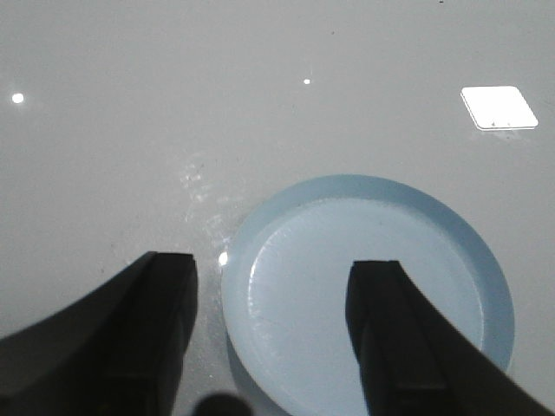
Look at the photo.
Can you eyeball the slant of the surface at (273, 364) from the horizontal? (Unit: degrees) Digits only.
2

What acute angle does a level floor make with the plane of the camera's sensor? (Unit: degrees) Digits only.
38

